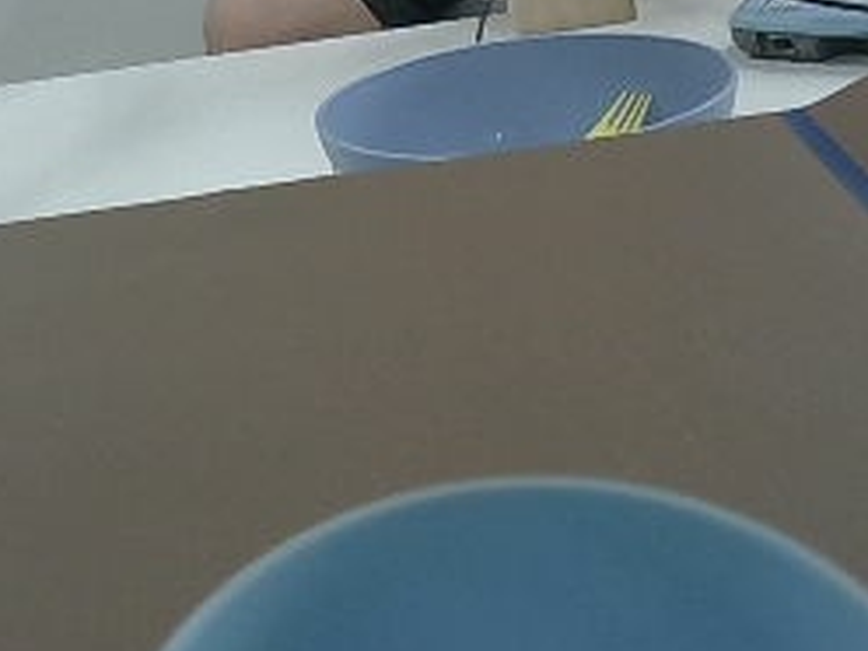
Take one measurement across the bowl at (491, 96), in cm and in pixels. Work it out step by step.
True size ≈ 19.6 cm
Edges: (316, 123), (728, 64)
Apparent size = √((728 − 316)² + (123 − 64)²) = 416 px
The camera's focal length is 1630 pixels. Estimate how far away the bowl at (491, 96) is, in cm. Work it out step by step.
Distance from the camera = focal length × true size ÷ apparent size = 1630 × 19.6 ÷ 416 = 76.8 cm
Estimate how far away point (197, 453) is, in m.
0.45
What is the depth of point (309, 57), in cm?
127.8
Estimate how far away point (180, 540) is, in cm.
40.5
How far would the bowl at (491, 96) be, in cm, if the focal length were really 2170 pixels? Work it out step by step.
Distance from the camera = focal length × true size ÷ apparent size = 2170 × 19.6 ÷ 416 = 102.2 cm
